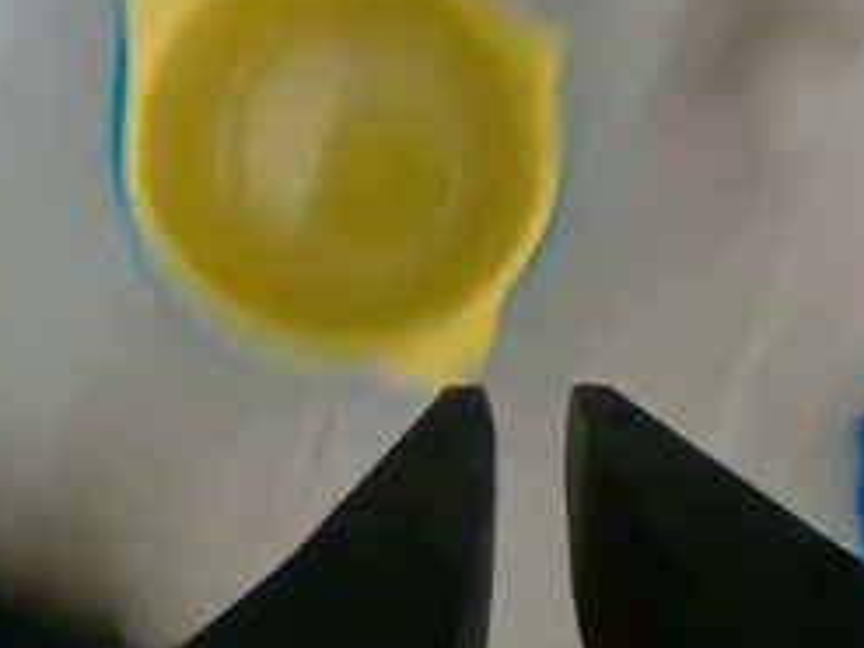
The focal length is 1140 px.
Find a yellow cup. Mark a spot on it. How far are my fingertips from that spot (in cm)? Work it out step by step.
Where the fingertips would meet: pixel (520, 431), depth ~ 11.0 cm
Yellow cup: pixel (337, 166), depth ~ 25.5 cm
Ahead = object depth - fingertip depth = 25.5 - 11.0 = 14.5 cm
Right of the fingertips ~ -2.8 cm
Down from the fingertips ~ -3.4 cm
Total distance = sqrt(ahead**2 + right**2 + down**2) = sqrt(14.5**2 + (-2.8)**2 + (-3.4)**2) = 15.2 cm
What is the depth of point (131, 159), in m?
0.210
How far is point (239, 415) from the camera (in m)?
0.270
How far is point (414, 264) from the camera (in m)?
0.252
